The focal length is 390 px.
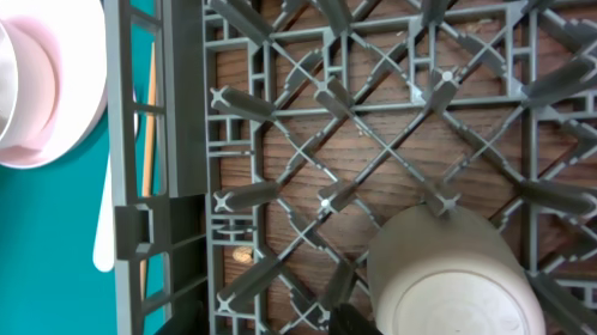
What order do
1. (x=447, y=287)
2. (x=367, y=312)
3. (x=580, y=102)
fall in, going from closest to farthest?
(x=447, y=287), (x=580, y=102), (x=367, y=312)

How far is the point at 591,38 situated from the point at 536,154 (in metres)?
0.063

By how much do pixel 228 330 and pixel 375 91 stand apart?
19.8cm

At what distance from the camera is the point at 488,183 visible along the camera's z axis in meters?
0.243

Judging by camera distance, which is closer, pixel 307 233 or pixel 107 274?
pixel 307 233

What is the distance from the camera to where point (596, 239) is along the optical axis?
0.209 metres

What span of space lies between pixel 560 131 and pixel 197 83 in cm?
22.2

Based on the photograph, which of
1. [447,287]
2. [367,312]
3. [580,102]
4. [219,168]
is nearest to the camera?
[447,287]

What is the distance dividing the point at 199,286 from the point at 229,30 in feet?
0.599

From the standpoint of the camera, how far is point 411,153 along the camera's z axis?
255 mm

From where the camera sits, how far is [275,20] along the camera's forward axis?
0.261m

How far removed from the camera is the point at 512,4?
0.228 meters

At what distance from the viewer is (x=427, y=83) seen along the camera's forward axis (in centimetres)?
24.2

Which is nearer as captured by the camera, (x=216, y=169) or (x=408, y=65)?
(x=408, y=65)

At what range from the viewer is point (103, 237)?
311mm

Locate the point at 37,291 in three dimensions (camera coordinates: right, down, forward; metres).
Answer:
(-0.245, 0.116, 0.341)

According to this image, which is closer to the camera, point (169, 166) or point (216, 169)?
point (169, 166)

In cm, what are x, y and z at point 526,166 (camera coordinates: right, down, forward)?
(12.9, 0.0, 23.0)

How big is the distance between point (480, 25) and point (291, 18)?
11.7 centimetres

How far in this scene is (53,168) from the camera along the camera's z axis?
33.2 centimetres

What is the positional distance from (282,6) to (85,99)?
0.187 m

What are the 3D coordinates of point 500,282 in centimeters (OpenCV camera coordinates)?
(6.9, 4.0, 13.7)

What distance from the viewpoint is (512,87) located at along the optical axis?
229mm
